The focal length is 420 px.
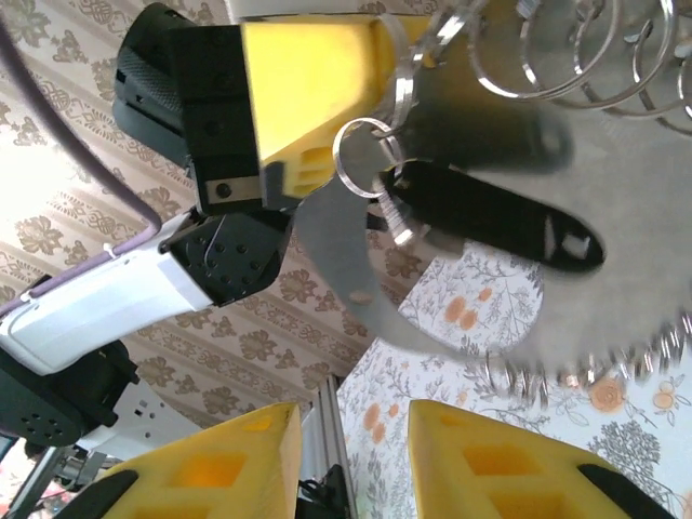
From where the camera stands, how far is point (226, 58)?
0.149m

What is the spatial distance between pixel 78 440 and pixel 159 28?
343mm

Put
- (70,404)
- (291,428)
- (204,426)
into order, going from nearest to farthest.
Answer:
(291,428), (70,404), (204,426)

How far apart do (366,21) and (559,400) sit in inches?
15.02

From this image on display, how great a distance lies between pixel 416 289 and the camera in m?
0.713

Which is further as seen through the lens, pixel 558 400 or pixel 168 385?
pixel 168 385

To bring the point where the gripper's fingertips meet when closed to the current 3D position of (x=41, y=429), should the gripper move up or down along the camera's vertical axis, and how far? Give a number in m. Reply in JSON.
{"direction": "down", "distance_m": 0.108}

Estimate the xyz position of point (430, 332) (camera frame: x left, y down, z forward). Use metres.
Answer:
(-0.117, 0.105, 0.606)

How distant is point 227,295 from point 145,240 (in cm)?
6.6

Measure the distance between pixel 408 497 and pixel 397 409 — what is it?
4.90 inches

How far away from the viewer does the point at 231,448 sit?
0.071 m

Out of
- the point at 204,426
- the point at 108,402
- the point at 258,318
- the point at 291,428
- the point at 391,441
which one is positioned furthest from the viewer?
the point at 204,426

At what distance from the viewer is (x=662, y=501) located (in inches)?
10.66

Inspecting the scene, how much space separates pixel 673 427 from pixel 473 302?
0.927 ft

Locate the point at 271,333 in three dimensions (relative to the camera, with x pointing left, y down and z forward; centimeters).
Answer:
(14.4, 13.9, 79.0)

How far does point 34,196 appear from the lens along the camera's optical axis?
658mm

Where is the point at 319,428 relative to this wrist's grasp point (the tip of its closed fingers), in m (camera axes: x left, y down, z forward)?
(0.054, 0.267, 0.658)

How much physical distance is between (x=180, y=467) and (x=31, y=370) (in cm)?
35.3

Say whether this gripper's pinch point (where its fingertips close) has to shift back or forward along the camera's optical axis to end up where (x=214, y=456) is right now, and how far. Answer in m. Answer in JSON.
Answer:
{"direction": "back", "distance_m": 0.021}

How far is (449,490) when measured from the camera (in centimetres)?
6.0

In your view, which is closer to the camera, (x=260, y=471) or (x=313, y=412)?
(x=260, y=471)

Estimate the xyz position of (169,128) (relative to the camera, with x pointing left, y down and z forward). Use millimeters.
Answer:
(99, -72, 231)

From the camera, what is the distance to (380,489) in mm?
521

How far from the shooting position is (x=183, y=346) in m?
0.775

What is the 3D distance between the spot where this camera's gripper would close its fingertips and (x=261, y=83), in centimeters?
8.1

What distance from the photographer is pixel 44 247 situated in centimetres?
68.5
